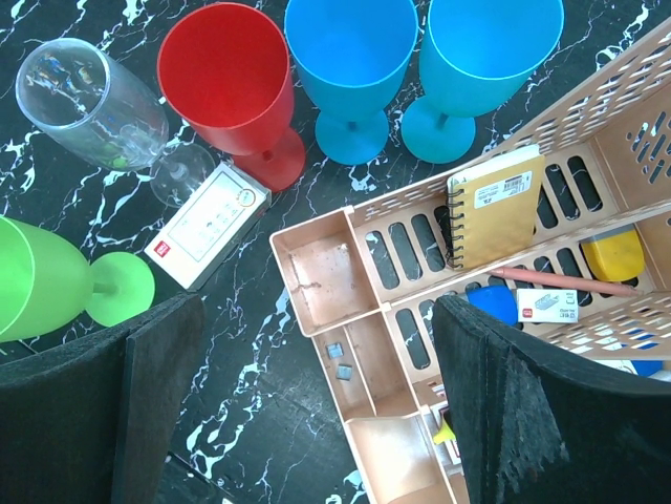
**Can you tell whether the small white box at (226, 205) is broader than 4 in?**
Nope

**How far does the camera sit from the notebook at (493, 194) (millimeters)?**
It's roughly 335 mm from the lens.

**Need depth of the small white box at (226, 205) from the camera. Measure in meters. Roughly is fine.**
About 0.38 m.

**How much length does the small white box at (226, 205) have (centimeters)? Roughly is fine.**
I'd put the small white box at (226, 205) at 11 cm.

